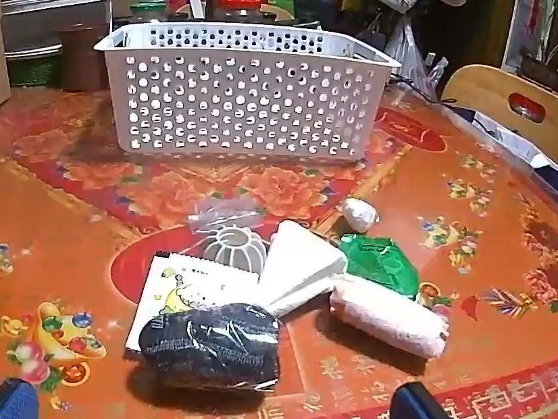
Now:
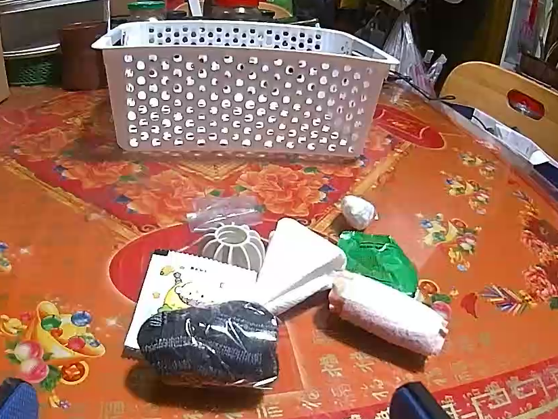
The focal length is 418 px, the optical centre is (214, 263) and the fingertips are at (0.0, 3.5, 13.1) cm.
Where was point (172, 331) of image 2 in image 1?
[174, 333]
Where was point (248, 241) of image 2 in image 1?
[250, 244]
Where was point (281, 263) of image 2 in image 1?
[282, 266]
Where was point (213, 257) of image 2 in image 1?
[215, 259]
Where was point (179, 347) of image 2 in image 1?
[180, 349]
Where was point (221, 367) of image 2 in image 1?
[222, 370]
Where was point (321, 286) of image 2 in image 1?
[322, 289]
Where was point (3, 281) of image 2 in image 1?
[4, 282]
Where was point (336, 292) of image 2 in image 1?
[337, 295]
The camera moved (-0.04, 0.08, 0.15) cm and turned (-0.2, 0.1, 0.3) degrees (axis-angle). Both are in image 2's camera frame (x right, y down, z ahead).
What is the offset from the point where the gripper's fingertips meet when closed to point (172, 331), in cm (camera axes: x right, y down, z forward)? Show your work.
Match in image 1: (174, 333)
Lens distortion: small
Corrected for the turn = (174, 333) rotated by (0.2, -0.1, -0.3) degrees = (174, 332)
Shift in x = 174 - 172 = 2 px, too small to triangulate
Estimated depth ≈ 19.9 cm
Right of the camera = (x - centre x) × depth / focal length = (172 - 214) × 19.9 / 418 = -2.0 cm
Down from the camera = (y - centre y) × depth / focal length = (331 - 263) × 19.9 / 418 = 3.2 cm
Offset = (right, down, depth) - fingertips = (-2.0, 3.2, 19.9) - (0.0, 3.5, 13.1) = (-2.0, -0.3, 6.8) cm
Would closing now pinch that exact spot? no
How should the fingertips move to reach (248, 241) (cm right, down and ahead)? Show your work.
Match in image 1: (250, 244)
Lens distortion: small
Corrected for the turn = (250, 244) rotated by (0.2, -0.1, -0.3) degrees = (249, 242)
Shift in x = 249 - 248 = 1 px, too small to triangulate
Estimated depth ≈ 26.9 cm
Right of the camera = (x - centre x) × depth / focal length = (248 - 214) × 26.9 / 418 = 2.2 cm
Down from the camera = (y - centre y) × depth / focal length = (241 - 263) × 26.9 / 418 = -1.4 cm
Offset = (right, down, depth) - fingertips = (2.2, -1.4, 26.9) - (0.0, 3.5, 13.1) = (2.2, -4.9, 13.8) cm
Would closing now pinch that exact spot? no
